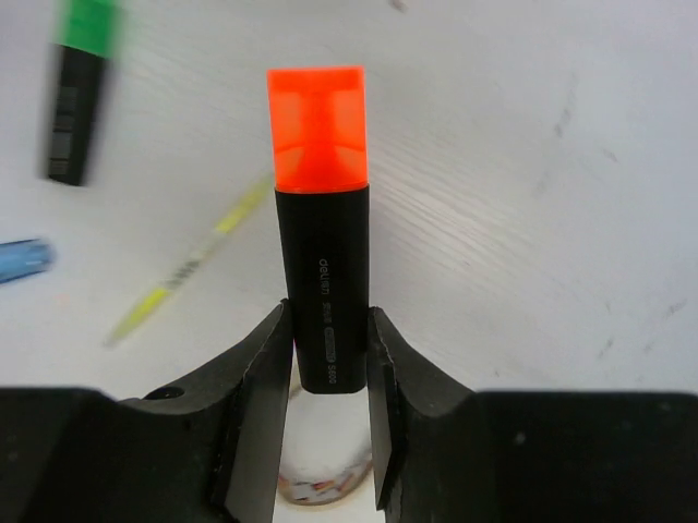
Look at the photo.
[request] Which is further off, the yellow pen near x=257, y=191 or the orange cap near x=316, y=104?
A: the yellow pen B: the orange cap
[reply] A
[request] distance the green cap near x=91, y=19 and the orange cap near x=316, y=104
A: 4.6 cm B: 19.2 cm C: 9.4 cm
[reply] B
[request] Planning a pinch grasp: is the orange cap near x=316, y=104 narrower than the 6 cm finger gap?
A: No B: Yes
[reply] B
